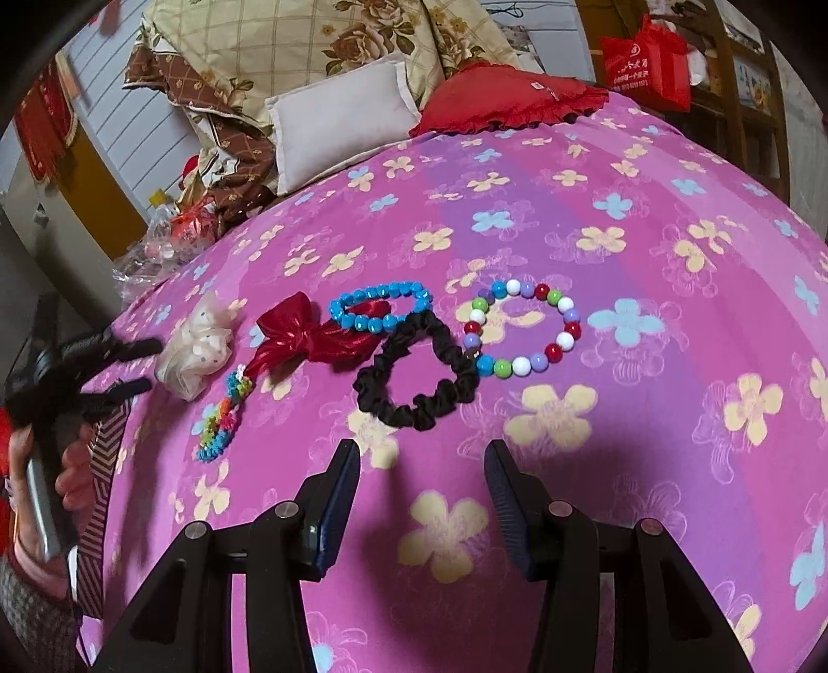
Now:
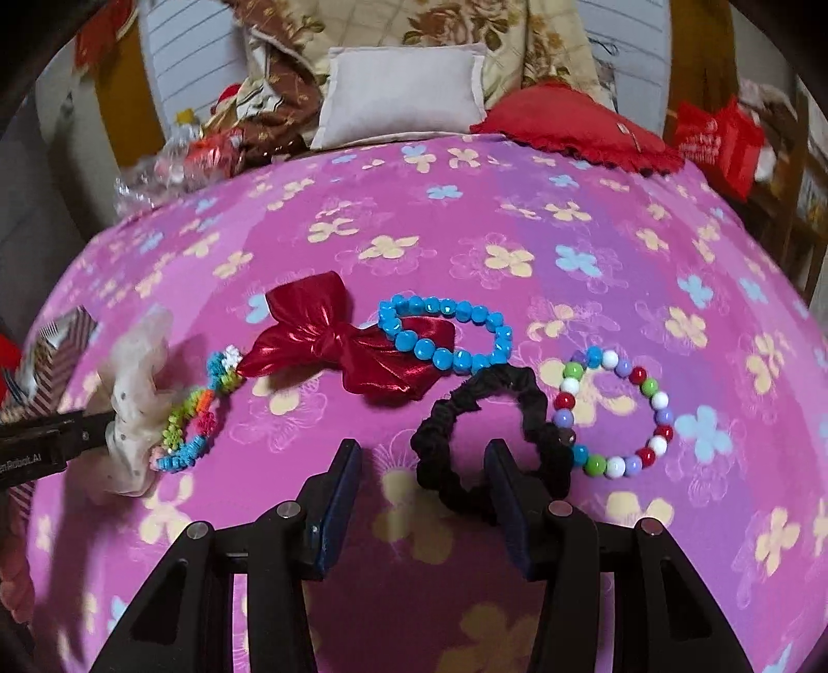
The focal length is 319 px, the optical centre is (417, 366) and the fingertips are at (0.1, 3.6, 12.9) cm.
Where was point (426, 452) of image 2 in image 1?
[361, 388]
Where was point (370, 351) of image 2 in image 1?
[331, 337]
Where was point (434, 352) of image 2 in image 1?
[368, 322]
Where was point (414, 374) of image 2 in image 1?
[359, 343]
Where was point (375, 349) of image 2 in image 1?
[333, 334]
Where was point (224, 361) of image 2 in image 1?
[237, 375]
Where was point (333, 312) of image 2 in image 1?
[302, 319]
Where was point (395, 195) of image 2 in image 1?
[344, 218]
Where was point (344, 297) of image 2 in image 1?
[309, 307]
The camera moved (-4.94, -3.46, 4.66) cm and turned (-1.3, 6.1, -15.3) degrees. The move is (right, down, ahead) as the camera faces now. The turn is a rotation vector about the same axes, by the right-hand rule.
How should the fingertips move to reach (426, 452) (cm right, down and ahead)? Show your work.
Same point in image 1: (361, 388)
Lens distortion: small
With the camera's turn undone = (361, 388) rotated by (1.3, -6.1, 15.3) degrees = (323, 361)
Disparity in x = 323 - 426 = -103 px
Pixels from centre = 323 - 417 = -94 px
Depth = (focal length * move right - pixels from centre * move ahead) / disparity = (319 * (-4.94) - (-94) * 4.66) / (-103) = (-1575.86 - (-438.04)) / (-103) = -1137.82 / (-103) = 11.0 cm
Right of the camera = (x - centre x) * depth / focal length = (426 - 417) * 11.0 / 319 = 0.3 cm
Down from the camera = (y - centre y) * depth / focal length = (452 - 366) * 11.0 / 319 = 3.0 cm
Offset = (right, down, depth) - fingertips = (0.3, 3.0, 11.0) - (0.1, 3.6, 12.9) = (0.2, -0.6, -1.9) cm
Would the fingertips close on that exact spot? maybe
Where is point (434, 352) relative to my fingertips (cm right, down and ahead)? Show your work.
Same point in image 1: (368, 322)
Lens distortion: small
With the camera's turn undone = (368, 322) rotated by (1.3, -6.1, 15.3) degrees = (347, 297)
Disparity in x = 347 - 434 = -87 px
Pixels from centre = 347 - 417 = -70 px
Depth = (focal length * move right - pixels from centre * move ahead) / disparity = (319 * (-4.94) - (-70) * 4.66) / (-87) = (-1575.86 - (-326.2)) / (-87) = -1249.66 / (-87) = 14.4 cm
Right of the camera = (x - centre x) * depth / focal length = (434 - 417) * 14.4 / 319 = 0.8 cm
Down from the camera = (y - centre y) * depth / focal length = (352 - 366) * 14.4 / 319 = -0.6 cm
Offset = (right, down, depth) - fingertips = (0.8, -0.6, 14.4) - (0.1, 3.6, 12.9) = (0.7, -4.2, 1.5) cm
Would the fingertips close on that exact spot? no
